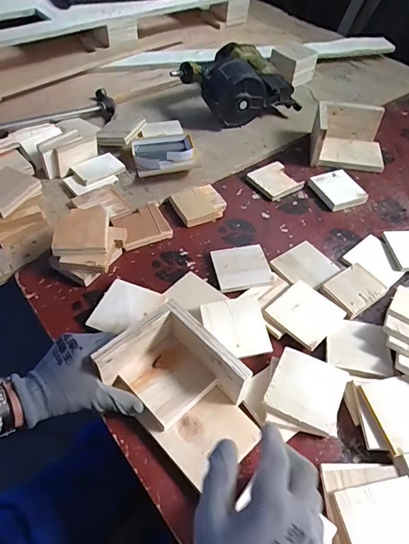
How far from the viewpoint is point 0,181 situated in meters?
0.66

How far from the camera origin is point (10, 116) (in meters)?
0.83

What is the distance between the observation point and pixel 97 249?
23.86 inches

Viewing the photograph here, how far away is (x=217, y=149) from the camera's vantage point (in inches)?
33.87

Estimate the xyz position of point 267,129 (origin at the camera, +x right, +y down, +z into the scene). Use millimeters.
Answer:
(149, -337, 944)

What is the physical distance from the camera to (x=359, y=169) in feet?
2.86

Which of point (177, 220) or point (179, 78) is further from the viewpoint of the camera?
point (179, 78)

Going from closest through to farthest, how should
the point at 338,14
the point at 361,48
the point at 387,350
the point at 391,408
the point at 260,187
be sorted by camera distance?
the point at 391,408, the point at 387,350, the point at 260,187, the point at 361,48, the point at 338,14

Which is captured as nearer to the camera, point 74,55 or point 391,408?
point 391,408

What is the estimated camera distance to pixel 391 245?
70.7 cm

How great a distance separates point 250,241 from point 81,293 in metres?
0.30

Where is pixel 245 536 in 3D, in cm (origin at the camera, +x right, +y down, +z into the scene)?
(2.9, 18.6, 28.1)

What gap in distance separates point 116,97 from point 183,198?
0.37 meters

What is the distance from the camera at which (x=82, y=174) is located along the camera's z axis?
2.470 feet

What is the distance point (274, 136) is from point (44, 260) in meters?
0.59

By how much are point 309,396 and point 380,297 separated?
0.22 metres

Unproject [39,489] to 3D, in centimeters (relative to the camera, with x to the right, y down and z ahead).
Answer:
(-22.9, 30.1, 55.6)

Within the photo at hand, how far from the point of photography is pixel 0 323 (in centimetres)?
131.8

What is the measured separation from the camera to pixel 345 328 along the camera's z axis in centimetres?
59.5

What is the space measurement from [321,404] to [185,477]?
190 mm

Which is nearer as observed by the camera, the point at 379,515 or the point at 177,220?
the point at 379,515

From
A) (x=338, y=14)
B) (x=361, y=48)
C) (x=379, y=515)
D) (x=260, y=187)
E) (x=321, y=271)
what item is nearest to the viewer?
(x=379, y=515)

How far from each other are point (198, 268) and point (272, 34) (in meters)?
0.91
